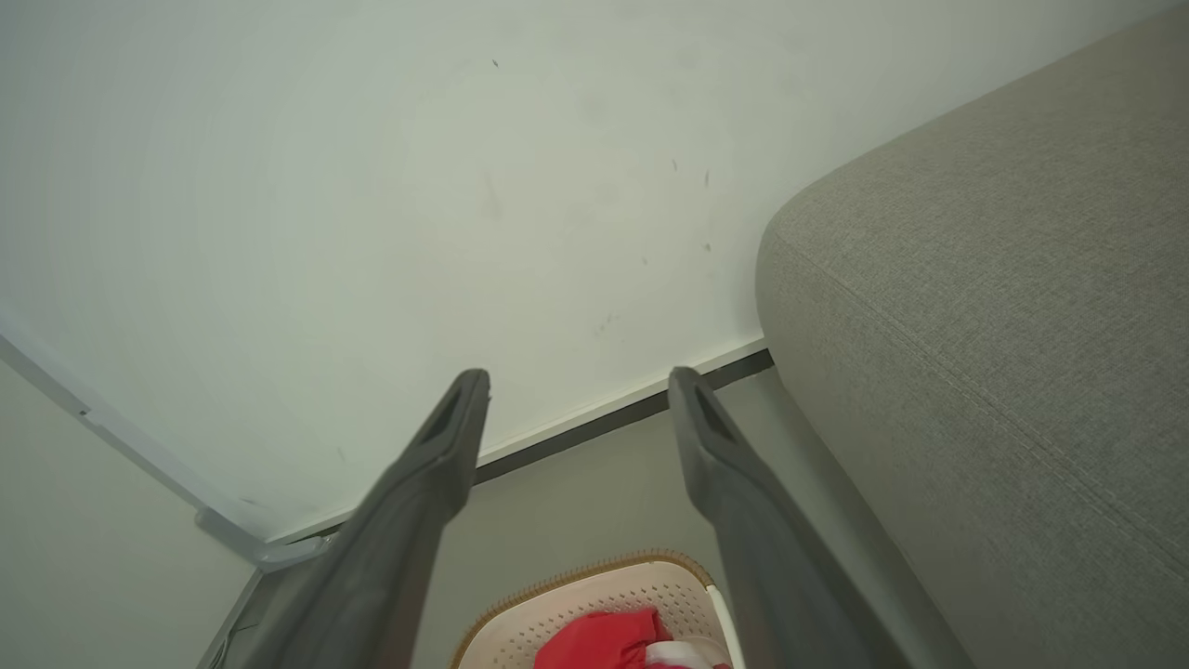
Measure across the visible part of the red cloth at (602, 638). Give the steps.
Actual span ~ 13.4 cm
Edges: (551, 638), (672, 638)
Apparent span = 672 - 551 = 121 px
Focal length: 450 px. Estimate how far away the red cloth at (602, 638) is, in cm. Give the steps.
Distance = focal length * actual span / apparent span = 450 * 13.4 / 121 = 49.8 cm
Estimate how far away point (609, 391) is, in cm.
78.6
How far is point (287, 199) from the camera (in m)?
0.594
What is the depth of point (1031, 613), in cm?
21.6
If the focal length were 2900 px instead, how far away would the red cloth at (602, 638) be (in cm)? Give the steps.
Distance = focal length * actual span / apparent span = 2900 * 13.4 / 121 = 321.2 cm
